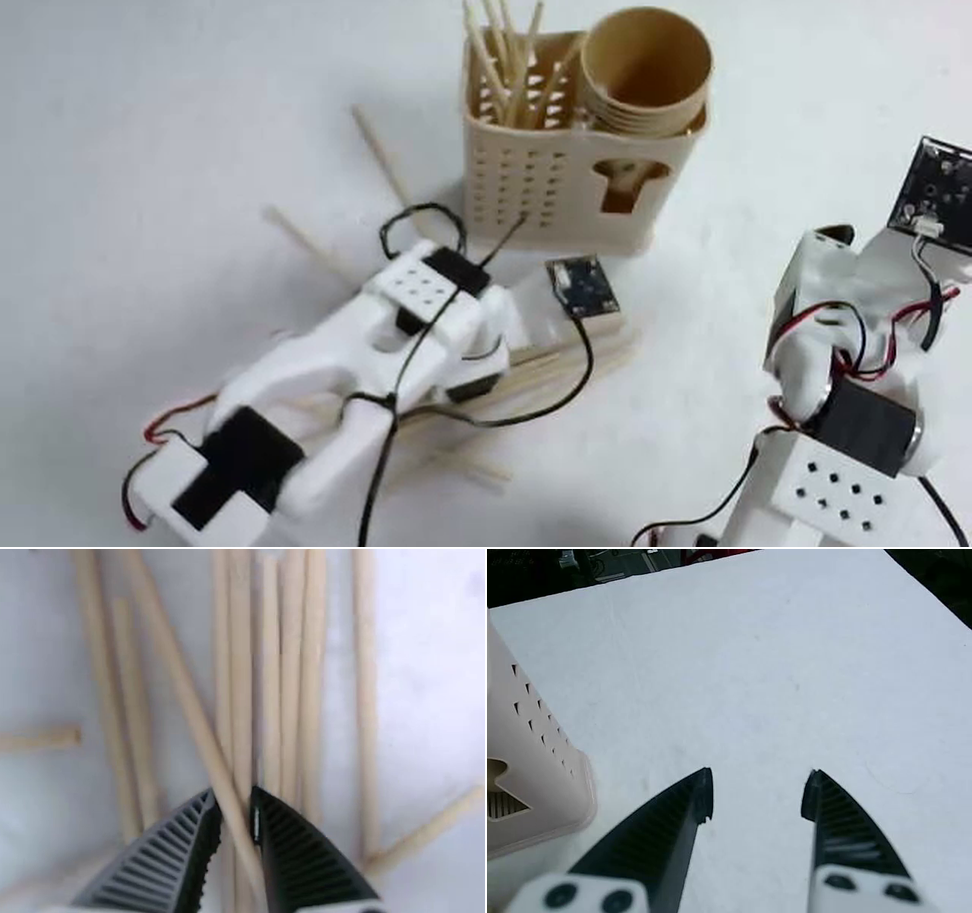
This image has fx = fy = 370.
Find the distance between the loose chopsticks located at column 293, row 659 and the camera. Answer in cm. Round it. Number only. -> 11
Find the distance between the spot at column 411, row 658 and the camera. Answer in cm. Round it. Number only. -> 11
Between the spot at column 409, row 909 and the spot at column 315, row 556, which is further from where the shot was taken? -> spot at column 409, row 909
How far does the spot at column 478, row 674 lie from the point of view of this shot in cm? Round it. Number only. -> 11
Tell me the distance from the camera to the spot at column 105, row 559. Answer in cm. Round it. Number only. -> 11
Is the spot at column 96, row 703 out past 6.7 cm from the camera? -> yep
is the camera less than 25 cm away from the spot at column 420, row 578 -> yep
